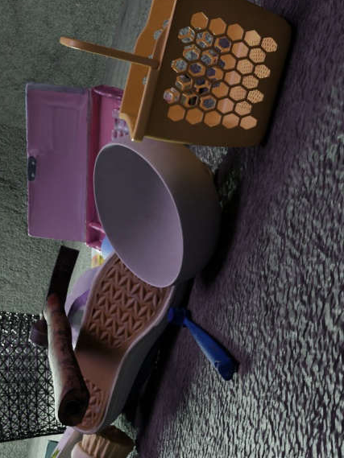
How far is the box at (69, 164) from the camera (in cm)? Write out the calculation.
Edges: (74, 88), (69, 242)
Actual size across the view ≈ 20.3 cm
Size in the image = √((74 − 69)² + (242 − 88)²) = 154 px
Focal length ≈ 740 px
Distance from the camera = focal length × actual size ÷ size in the image = 740 × 20.3 ÷ 154 = 97.5 cm
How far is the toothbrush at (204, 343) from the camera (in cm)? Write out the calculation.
Edges: (171, 308), (234, 375)
Actual size across the view ≈ 7.3 cm
Size in the image = √((234 − 171)² + (375 − 308)²) = 92 px
Distance from the camera = focal length × actual size ÷ size in the image = 740 × 7.3 ÷ 92 = 58.7 cm
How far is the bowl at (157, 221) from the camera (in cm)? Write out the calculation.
Edges: (157, 140), (157, 287)
Actual size across the view ≈ 12.8 cm
Size in the image = 287 − 140 = 147 px
Distance from the camera = focal length × actual size ÷ size in the image = 740 × 12.8 ÷ 147 = 64.4 cm
